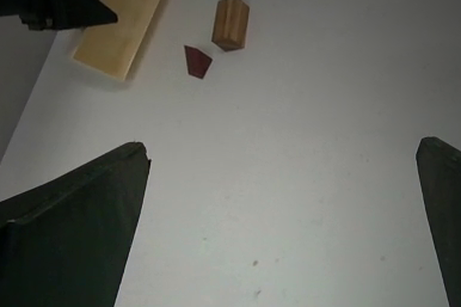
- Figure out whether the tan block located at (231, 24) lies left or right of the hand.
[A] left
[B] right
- [A]
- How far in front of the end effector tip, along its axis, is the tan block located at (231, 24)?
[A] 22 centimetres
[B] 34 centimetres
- [B]
